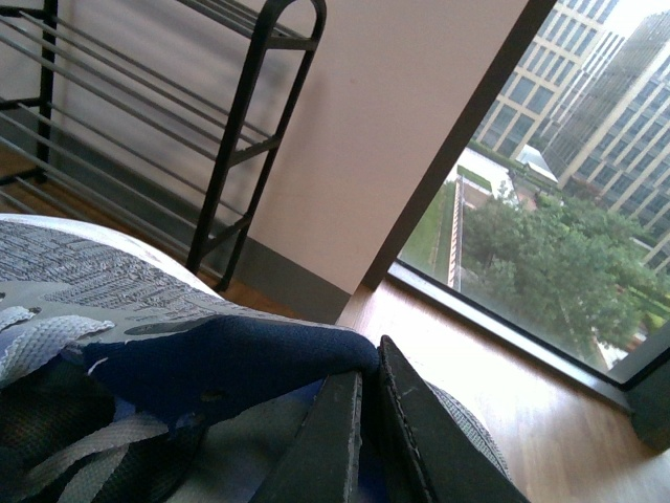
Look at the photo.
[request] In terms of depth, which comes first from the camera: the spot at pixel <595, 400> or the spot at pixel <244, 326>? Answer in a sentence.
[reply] Between the spot at pixel <595, 400> and the spot at pixel <244, 326>, the lens is nearest to the spot at pixel <244, 326>.
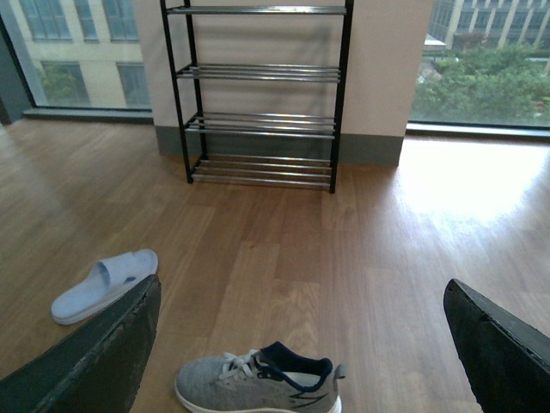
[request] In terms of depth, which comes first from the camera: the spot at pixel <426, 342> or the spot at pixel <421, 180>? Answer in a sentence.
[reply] Between the spot at pixel <426, 342> and the spot at pixel <421, 180>, the lens is nearest to the spot at pixel <426, 342>.
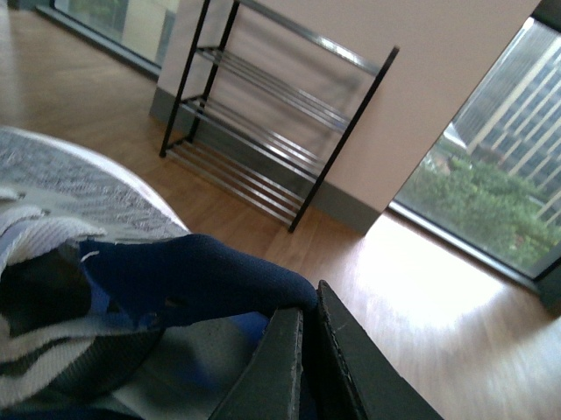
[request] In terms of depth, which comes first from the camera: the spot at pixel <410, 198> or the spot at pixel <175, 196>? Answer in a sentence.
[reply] Between the spot at pixel <410, 198> and the spot at pixel <175, 196>, the lens is nearest to the spot at pixel <175, 196>.
